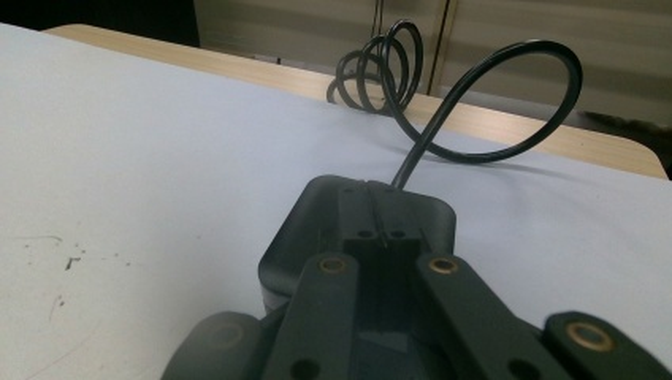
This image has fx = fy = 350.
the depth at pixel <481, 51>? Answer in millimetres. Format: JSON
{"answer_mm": 1241}

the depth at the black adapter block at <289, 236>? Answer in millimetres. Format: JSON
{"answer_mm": 110}

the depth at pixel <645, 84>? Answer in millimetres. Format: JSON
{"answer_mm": 1135}

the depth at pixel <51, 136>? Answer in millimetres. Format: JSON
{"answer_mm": 264}

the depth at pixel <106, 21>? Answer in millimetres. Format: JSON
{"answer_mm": 965}

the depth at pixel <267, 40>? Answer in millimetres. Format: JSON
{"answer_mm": 1494}

